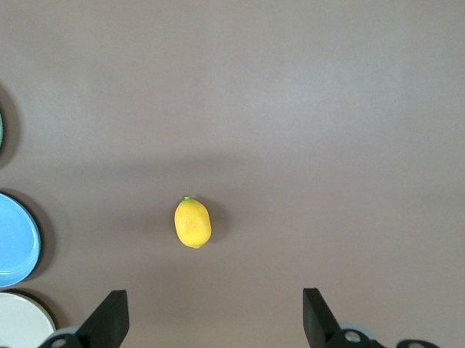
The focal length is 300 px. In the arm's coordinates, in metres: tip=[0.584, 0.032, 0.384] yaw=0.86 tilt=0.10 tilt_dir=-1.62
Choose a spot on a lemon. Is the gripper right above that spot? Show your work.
Lemon: pixel (192, 220)
Where the gripper would land: (244, 180)
Gap right in the image ≈ -0.085 m
Gap up in the image ≈ -0.059 m
Image right, in the arm's axes = (cos(yaw), sin(yaw)) = (cos(0.86), sin(0.86)) = (0.652, 0.758)
Image up, in the arm's axes = (-sin(yaw), cos(yaw)) = (-0.758, 0.652)
Move = gap right · image right + gap up · image up = -0.085 · (0.652, 0.758) + (-0.059) · (-0.758, 0.652) = (-0.011, -0.103) m
New position = tip + move = (0.584, 0.032) + (-0.011, -0.103) = (0.573, -0.071) m
Distance to move = √((-0.011)² + (-0.103)²) = 0.104 m
Lined up (within 0.02 m)? 0.104 ≥ 0.02, so no
